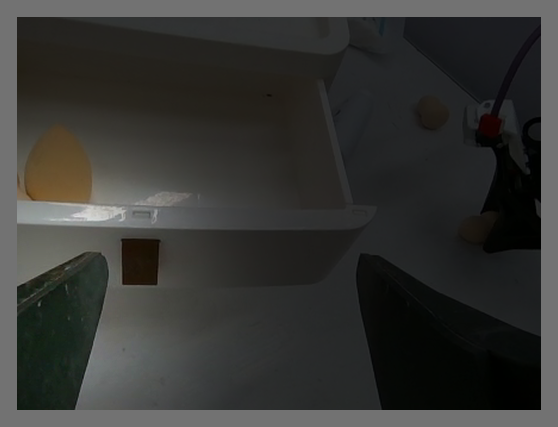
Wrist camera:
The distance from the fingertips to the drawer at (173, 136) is twenty-three centimetres.
